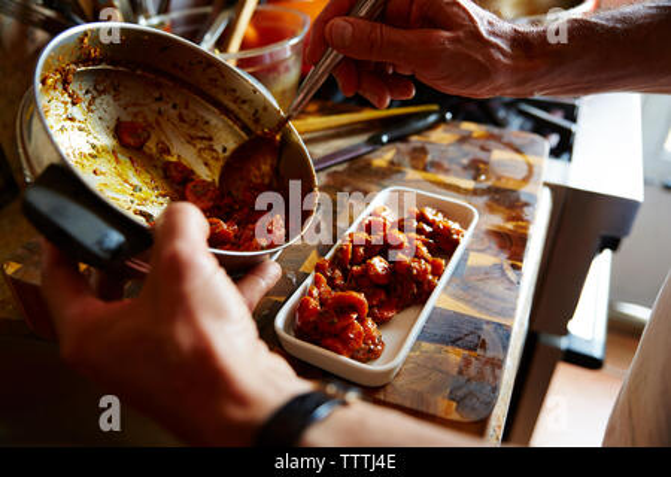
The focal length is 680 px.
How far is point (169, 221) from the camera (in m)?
0.364
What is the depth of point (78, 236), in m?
0.363
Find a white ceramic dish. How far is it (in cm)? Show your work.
Location: (398, 322)
Edges: (327, 370), (457, 200)
Span in pixels = √((457 − 327)² + (370 − 200)²) = 214 px
True span ≈ 15.0 cm
Depth = focal length × true span / span in pixels = 680 × 15.0 / 214 = 47.7 cm
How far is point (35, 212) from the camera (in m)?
0.359
